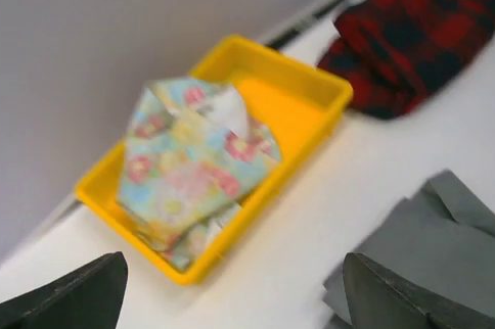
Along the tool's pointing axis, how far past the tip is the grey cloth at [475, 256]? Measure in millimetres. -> 157mm
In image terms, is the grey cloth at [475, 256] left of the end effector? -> no
